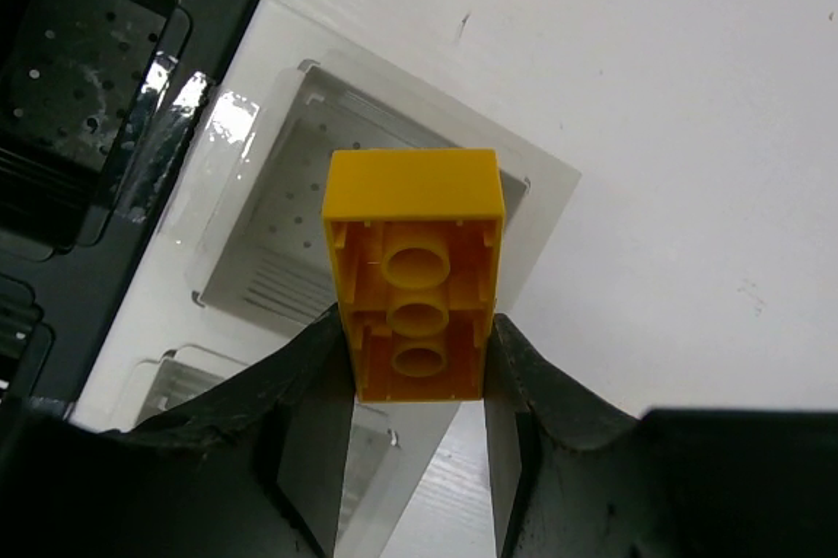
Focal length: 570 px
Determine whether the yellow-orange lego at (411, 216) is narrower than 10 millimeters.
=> no
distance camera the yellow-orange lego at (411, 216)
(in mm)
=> 100
